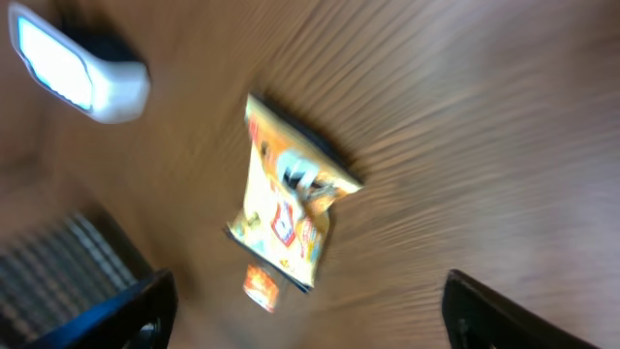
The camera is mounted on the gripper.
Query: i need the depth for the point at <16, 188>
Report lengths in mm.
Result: 954
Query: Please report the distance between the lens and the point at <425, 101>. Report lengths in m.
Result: 0.251
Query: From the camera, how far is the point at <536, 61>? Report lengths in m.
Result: 0.201
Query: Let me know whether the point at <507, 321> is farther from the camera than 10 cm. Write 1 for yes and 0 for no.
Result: 0
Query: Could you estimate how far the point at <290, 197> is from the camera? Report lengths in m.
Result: 0.343
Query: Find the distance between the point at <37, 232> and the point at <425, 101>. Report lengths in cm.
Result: 86.3
